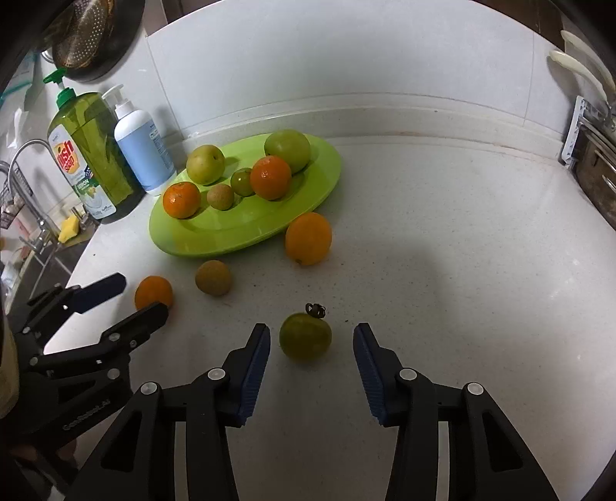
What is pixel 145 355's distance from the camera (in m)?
0.145

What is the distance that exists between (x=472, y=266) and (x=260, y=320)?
0.161 metres

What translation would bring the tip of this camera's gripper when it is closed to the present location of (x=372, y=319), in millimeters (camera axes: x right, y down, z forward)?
(38, -2, 13)

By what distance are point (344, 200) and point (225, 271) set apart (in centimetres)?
12.5

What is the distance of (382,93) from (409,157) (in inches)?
4.30

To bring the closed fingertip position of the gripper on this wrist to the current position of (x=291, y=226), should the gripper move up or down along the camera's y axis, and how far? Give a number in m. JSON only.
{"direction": "up", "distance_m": 0.063}

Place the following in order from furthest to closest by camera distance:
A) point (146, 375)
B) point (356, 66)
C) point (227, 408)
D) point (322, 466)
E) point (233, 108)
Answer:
point (233, 108), point (356, 66), point (146, 375), point (322, 466), point (227, 408)

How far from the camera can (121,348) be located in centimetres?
9.2

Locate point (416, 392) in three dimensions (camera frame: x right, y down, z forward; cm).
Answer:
(3.5, 4.2, 6.4)

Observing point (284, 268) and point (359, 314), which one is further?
point (284, 268)

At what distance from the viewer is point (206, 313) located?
16.2 cm

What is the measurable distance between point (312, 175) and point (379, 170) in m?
0.078

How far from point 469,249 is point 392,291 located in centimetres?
8.1

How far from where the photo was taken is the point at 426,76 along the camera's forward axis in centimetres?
22.1

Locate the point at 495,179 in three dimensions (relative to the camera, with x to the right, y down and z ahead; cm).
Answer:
(22.8, -10.6, 21.4)

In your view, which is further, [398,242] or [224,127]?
[224,127]

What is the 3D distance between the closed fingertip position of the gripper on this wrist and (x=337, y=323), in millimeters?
22

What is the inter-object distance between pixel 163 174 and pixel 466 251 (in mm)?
375

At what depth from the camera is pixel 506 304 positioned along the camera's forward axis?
0.128m

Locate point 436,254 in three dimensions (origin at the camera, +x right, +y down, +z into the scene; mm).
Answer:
(95, -8, 164)

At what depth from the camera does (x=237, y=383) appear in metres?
0.071

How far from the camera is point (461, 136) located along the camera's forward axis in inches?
10.73

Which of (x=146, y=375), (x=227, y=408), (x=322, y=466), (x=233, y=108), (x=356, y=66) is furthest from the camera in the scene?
(x=233, y=108)

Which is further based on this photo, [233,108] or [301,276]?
[233,108]

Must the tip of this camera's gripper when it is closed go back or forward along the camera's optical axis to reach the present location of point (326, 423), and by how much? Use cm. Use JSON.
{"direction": "back", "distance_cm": 2.1}

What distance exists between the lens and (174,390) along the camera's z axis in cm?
6.7

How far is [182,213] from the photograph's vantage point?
0.697 feet
